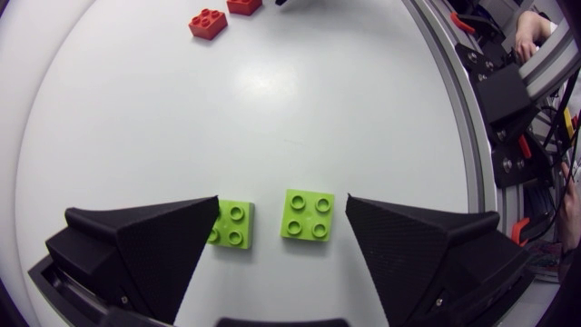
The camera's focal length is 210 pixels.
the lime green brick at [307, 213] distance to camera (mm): 124
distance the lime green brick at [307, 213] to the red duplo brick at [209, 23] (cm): 20.7
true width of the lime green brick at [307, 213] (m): 0.031
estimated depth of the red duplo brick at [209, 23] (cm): 18.4
